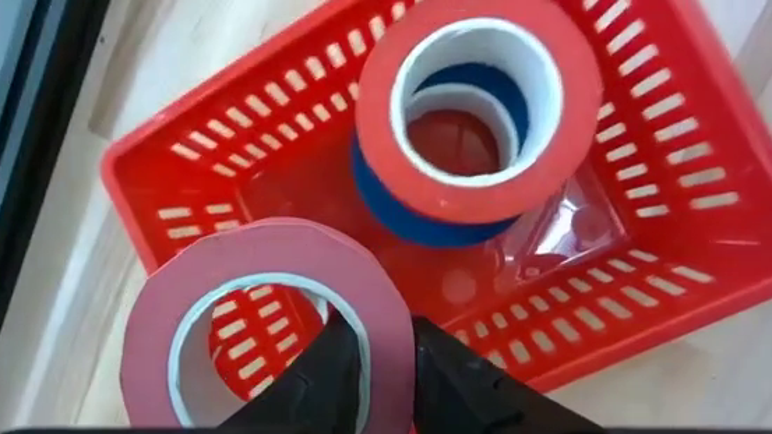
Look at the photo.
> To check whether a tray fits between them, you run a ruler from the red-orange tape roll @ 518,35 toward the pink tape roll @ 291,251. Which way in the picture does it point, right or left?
Left.
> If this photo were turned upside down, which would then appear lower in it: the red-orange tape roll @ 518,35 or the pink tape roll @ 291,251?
The red-orange tape roll.
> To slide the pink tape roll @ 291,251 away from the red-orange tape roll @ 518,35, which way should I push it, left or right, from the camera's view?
Left.
